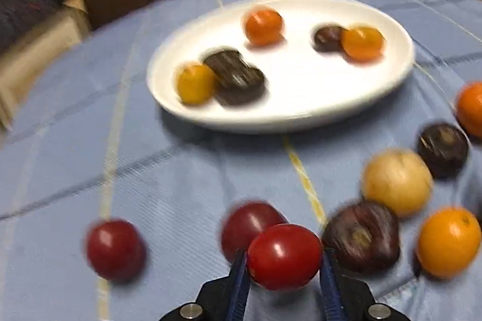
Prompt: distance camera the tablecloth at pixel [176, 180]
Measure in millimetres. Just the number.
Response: 205

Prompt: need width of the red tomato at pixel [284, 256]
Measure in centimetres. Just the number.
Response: 2.9

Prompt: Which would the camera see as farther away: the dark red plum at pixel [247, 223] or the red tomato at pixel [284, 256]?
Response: dark red plum

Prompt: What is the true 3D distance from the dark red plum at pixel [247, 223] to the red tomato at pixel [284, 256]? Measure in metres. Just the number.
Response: 0.038

